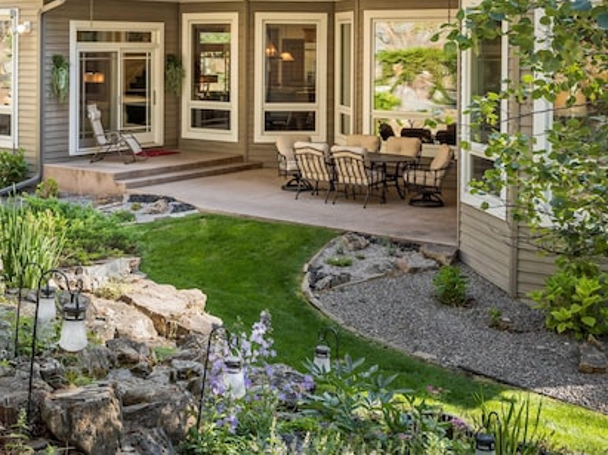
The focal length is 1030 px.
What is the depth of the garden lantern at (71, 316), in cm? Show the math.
Opposite edges: (73, 289), (73, 352)
Real span: about 30.8 cm
Span in pixels = 352 - 289 = 63 px
Distance from the camera = focal length * real span / span in pixels = 1030 * 30.8 / 63 = 503.6 cm
